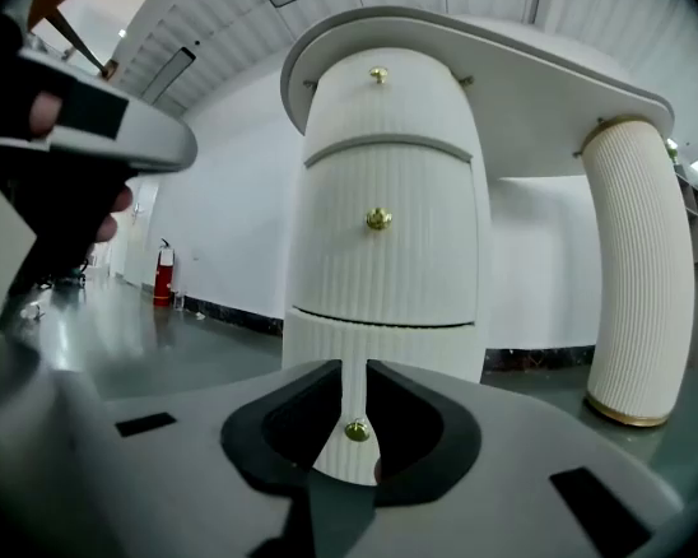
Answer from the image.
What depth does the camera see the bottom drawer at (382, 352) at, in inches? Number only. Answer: 7.3
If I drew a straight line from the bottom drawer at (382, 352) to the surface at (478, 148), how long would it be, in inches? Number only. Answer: 13.4
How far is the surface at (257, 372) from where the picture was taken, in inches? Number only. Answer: 21.4
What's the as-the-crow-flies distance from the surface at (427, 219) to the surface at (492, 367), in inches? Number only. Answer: 29.1
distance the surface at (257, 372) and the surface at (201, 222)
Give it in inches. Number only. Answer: 47.1
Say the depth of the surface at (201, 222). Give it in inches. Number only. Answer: 45.0
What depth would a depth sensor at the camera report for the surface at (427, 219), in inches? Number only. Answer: 7.6
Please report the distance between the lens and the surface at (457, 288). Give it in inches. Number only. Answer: 7.9
